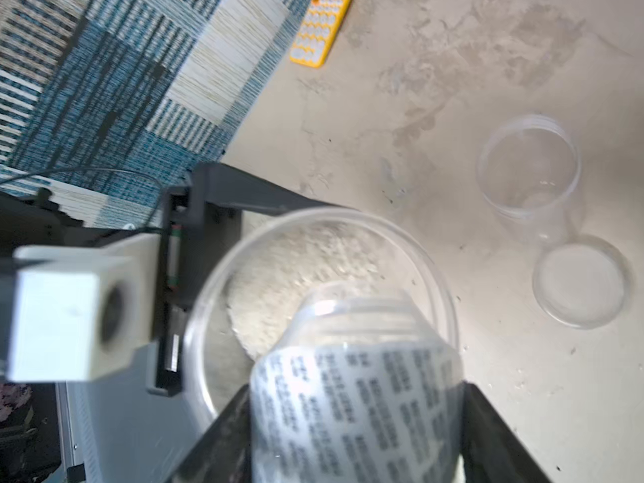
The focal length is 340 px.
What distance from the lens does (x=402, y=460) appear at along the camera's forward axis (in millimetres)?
74

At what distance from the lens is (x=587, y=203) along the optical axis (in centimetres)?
27.2

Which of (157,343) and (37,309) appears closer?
(37,309)

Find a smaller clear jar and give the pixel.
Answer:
(527, 174)

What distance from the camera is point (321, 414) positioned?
7.4 centimetres

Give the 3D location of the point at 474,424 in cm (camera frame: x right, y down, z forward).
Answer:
(3.7, 4.0, 7.9)

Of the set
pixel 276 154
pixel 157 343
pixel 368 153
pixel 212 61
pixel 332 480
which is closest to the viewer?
pixel 332 480

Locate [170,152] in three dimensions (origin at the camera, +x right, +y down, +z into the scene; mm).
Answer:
(-295, -167, 693)

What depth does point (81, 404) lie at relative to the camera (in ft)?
2.60

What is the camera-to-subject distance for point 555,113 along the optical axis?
298 mm

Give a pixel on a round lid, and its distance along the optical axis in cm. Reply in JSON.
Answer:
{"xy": [582, 282], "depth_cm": 26.5}

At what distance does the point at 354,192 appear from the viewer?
440 mm

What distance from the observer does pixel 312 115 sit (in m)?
0.52

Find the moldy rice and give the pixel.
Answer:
[294,278]

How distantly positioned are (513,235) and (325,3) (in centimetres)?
45.6

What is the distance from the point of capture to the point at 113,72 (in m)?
0.57

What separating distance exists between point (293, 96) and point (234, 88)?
0.18 metres

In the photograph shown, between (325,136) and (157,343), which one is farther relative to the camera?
(325,136)

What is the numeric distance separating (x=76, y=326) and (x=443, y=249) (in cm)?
31.5

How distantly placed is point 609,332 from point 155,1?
702 millimetres
